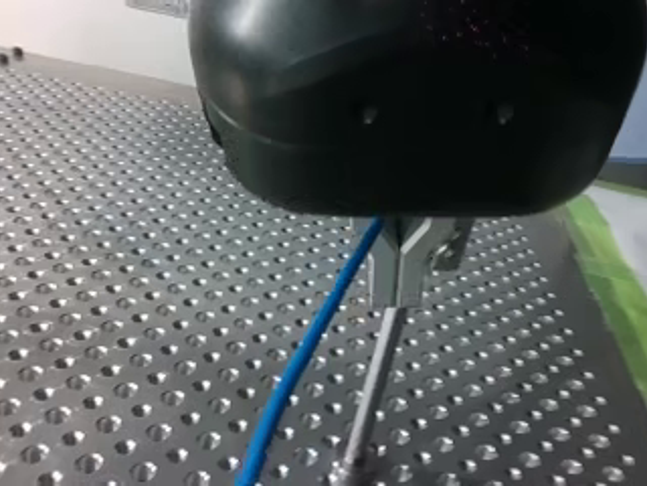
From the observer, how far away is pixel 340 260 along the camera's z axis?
39.7 centimetres

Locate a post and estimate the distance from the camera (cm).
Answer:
(368, 395), 22.9 cm

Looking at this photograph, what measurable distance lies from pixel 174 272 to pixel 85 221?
0.074 metres

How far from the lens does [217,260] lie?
370mm

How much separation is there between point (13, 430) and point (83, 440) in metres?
0.027

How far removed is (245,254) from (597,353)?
0.220 metres

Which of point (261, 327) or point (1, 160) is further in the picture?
point (1, 160)

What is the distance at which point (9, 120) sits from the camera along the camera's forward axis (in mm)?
490

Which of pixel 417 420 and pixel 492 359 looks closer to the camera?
pixel 417 420

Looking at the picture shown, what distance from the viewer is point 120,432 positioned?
24.6cm

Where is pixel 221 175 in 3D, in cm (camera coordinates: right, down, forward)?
(-7.8, -5.2, 47.7)

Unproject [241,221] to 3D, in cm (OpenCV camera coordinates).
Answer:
(-5.5, -1.4, 41.8)

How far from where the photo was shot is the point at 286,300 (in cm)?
34.6

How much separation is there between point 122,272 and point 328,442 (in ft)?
0.518

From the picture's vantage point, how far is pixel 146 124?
536 mm

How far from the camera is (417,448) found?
26.5cm

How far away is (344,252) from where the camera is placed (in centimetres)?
40.7

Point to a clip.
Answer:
[411, 266]

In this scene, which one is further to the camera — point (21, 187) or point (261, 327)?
point (21, 187)
